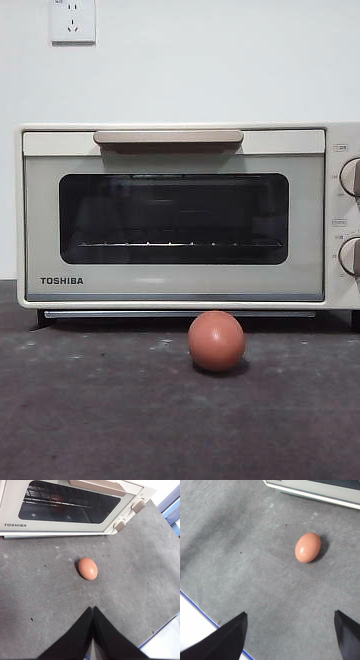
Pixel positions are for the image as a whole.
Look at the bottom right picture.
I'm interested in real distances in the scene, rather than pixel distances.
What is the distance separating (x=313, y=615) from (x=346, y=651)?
23.0cm

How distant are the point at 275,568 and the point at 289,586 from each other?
51 millimetres

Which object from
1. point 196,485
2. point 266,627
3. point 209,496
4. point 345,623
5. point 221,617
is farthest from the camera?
point 196,485

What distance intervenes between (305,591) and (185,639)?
0.277 metres

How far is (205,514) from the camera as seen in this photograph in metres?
0.595

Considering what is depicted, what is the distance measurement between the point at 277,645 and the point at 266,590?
10.5 centimetres

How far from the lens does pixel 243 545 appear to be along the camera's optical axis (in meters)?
0.470

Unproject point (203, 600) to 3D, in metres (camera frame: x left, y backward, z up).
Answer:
(0.147, -0.457, -0.068)

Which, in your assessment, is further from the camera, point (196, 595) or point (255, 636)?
point (196, 595)

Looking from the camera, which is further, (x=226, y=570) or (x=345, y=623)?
(x=226, y=570)

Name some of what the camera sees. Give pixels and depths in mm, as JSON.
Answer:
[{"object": "egg", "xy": [307, 547], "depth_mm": 337}]

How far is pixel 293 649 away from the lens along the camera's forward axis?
318 mm

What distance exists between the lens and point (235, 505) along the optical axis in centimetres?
54.5

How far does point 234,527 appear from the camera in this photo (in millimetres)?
510

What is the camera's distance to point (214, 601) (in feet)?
1.445

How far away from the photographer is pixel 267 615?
1.197 feet

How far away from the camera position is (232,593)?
16.76 inches

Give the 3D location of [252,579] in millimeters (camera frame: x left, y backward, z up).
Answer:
(37, -417, -19)
